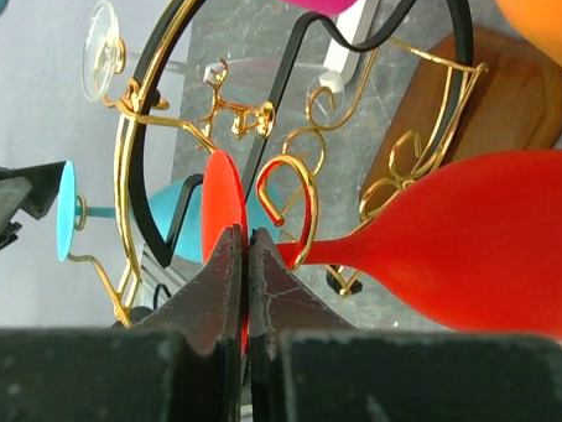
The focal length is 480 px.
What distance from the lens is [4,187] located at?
0.41 m

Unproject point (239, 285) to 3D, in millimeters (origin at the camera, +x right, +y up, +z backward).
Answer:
(-9, -16, -103)

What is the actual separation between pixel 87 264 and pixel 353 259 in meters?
0.85

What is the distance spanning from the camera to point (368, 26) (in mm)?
490

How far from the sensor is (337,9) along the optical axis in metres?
0.38

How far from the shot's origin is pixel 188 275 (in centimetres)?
80.3

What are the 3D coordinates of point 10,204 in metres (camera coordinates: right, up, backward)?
(-0.244, 0.005, -0.421)

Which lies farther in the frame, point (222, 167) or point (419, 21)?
point (419, 21)

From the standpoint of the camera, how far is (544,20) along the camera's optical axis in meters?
0.19

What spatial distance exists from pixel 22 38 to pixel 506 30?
0.71 metres

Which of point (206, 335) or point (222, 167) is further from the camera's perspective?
point (222, 167)

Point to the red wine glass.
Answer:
[500, 241]

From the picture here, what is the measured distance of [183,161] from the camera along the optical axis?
832 millimetres

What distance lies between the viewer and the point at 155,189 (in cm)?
94.0

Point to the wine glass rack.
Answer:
[500, 99]

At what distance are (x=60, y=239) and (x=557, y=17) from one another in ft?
1.09

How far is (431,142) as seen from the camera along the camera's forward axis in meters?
0.41

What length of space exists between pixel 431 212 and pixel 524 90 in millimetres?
239

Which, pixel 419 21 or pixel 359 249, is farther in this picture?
pixel 419 21
